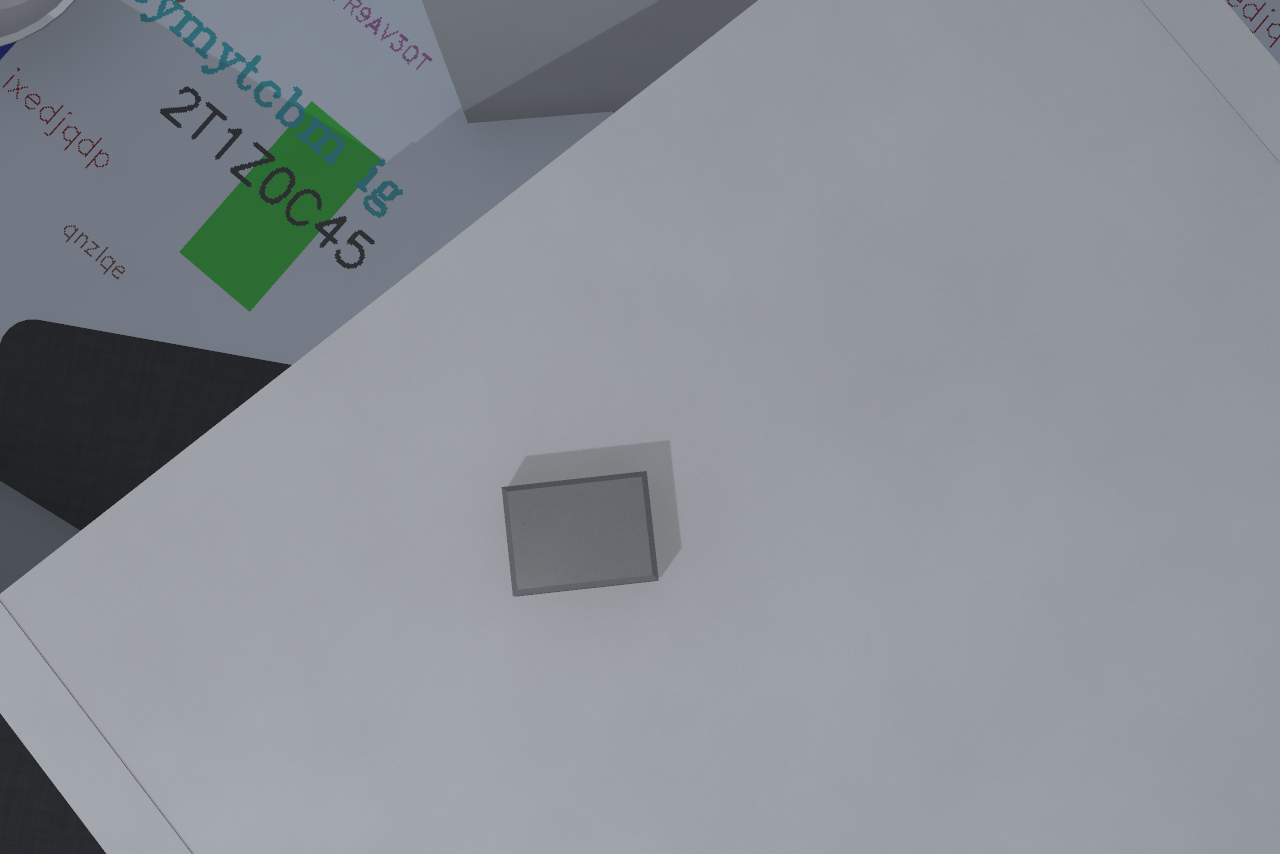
As far as I can tell, the block at pixel (580, 533) is four hundred thirty-eight millimetres from the camera.
As far as I can tell, the surface at (934, 688) is four hundred forty-seven millimetres from the camera.
As far as I can tell, the surface at (91, 14) is seven hundred thirty-four millimetres from the camera.
As far as I can tell, the surface at (1144, 485) is four hundred fifty-one millimetres from the camera.
As far as I can tell, the surface at (61, 569) is four hundred fifty-one millimetres from the camera.
As far as I can tell, the surface at (123, 450) is seven hundred sixteen millimetres from the camera.
The estimated depth of the surface at (425, 546) from the camera is four hundred fifty-one millimetres.
